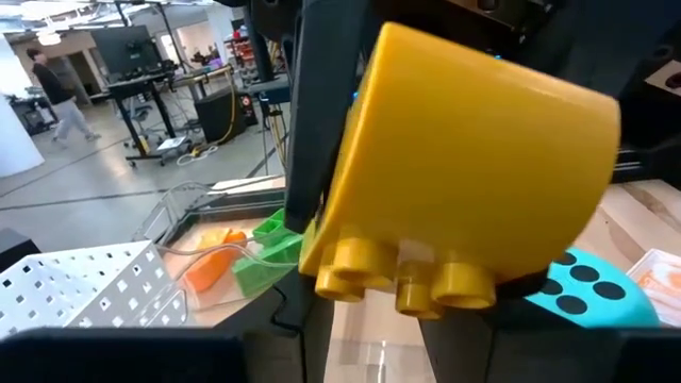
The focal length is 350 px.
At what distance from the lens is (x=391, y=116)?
0.146 feet

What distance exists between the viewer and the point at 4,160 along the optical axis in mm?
4523

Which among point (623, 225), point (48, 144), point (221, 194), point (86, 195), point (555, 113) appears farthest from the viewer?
point (48, 144)

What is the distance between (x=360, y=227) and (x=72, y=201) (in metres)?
4.689

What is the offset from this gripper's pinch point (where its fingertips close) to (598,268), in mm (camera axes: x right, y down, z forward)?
(169, 33, 130)

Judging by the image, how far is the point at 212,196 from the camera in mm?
668

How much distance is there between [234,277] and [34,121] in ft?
21.701

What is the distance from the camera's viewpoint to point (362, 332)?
332 millimetres

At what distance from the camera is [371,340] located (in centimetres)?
32.1

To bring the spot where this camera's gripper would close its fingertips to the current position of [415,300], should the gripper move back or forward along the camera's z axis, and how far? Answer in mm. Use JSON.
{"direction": "back", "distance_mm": 52}

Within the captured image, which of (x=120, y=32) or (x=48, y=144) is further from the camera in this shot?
(x=48, y=144)

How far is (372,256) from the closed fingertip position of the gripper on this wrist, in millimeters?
57

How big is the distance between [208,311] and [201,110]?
15.030 ft

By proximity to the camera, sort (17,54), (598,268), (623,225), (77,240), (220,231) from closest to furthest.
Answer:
(598,268) < (623,225) < (220,231) < (77,240) < (17,54)

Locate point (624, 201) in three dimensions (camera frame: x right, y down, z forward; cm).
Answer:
(35.5, 0.9, 43.1)

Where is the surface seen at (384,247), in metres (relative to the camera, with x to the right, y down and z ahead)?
(0.006, 0.008, 0.054)

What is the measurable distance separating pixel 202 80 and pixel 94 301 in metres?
5.137

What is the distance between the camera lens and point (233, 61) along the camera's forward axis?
4644 mm

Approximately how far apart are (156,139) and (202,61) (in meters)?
1.290

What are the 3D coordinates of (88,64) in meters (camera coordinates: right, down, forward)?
(-3.606, -1.848, 4.825)

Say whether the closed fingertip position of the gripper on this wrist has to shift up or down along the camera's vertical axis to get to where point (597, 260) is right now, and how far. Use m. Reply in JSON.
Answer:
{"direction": "down", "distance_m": 0.028}

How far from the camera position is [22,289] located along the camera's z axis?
0.334m

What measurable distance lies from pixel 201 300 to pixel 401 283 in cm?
42.3

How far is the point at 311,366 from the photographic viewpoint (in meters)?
0.067

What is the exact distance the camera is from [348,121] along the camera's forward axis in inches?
2.23

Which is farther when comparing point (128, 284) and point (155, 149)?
point (155, 149)

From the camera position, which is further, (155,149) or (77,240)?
(155,149)
